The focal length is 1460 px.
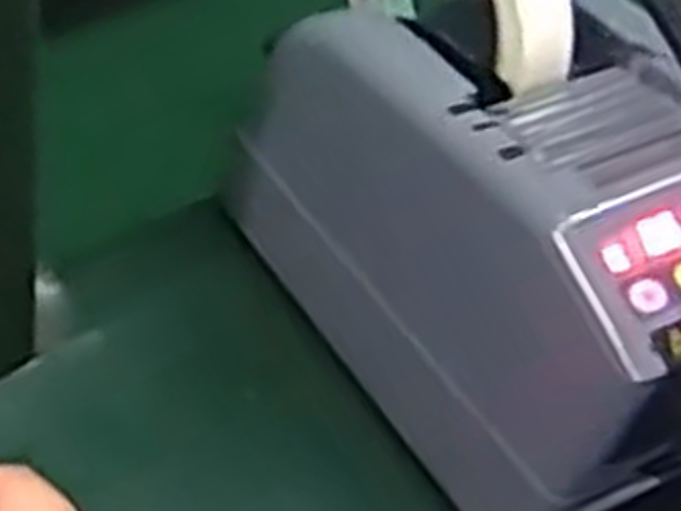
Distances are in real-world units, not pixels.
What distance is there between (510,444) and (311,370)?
9.5cm

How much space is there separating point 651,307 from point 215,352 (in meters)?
0.178

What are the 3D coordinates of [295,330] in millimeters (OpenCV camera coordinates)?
(-17, 28, 551)

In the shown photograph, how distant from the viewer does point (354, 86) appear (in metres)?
0.486

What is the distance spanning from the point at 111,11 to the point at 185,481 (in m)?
1.011

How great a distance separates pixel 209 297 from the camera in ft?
1.829

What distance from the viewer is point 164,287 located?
0.559 meters

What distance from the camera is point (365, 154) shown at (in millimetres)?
494

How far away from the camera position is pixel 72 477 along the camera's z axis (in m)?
0.491

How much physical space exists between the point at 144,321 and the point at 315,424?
3.02 inches

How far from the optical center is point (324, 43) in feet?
1.619

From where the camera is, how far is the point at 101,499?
1.613 ft

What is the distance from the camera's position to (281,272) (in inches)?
22.03

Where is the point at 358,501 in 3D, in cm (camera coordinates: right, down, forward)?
(0.5, 8.3, 50.1)

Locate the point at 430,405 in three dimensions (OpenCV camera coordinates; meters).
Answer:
(0.029, 0.050, 0.499)

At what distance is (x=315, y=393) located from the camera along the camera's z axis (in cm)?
52.7

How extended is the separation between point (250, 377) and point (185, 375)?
0.024 metres
